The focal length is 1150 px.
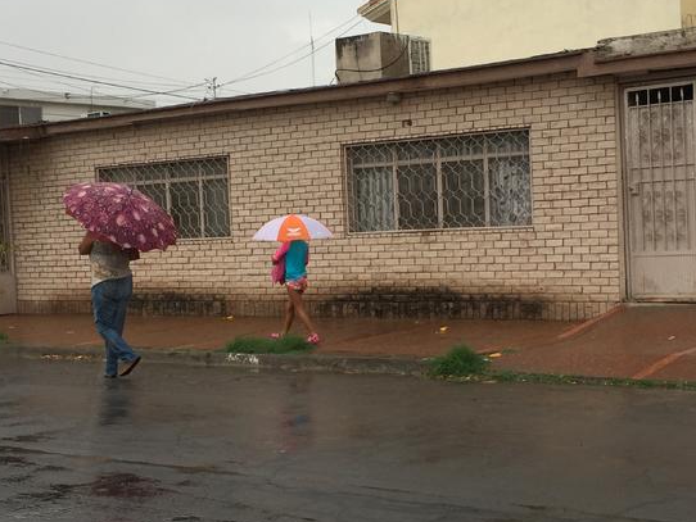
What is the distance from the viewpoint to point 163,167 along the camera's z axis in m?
18.7

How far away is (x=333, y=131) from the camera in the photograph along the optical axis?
54.2 ft

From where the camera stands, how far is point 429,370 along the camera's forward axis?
38.2 feet

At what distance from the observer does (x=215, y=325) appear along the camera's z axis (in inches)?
653

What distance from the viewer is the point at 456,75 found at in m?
14.9

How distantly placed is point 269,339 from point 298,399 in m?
3.37

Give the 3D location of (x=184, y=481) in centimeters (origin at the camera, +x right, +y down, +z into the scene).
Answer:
(-100, 134, 697)

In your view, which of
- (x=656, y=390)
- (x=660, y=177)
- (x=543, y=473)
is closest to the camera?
(x=543, y=473)

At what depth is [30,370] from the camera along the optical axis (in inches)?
532

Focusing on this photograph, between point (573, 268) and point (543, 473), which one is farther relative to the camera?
point (573, 268)

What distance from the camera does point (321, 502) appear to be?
6.36 m

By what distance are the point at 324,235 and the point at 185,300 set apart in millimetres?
5383

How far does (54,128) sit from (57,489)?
44.2 ft

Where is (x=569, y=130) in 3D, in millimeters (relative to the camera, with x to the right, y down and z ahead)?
(2768, -1636, 14527)

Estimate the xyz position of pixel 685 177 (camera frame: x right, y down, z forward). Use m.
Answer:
(4.03, -1.00, 13.89)

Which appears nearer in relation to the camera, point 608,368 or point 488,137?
point 608,368

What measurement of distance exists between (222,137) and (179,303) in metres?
2.76

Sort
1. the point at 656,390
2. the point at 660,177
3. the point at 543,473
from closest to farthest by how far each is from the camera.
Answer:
the point at 543,473 → the point at 656,390 → the point at 660,177

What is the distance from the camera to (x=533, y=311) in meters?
14.9

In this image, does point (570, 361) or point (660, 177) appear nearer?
point (570, 361)

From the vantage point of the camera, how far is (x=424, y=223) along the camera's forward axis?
16.1 metres

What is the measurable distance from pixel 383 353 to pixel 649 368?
3.00 m

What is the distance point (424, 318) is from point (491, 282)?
1.08 meters
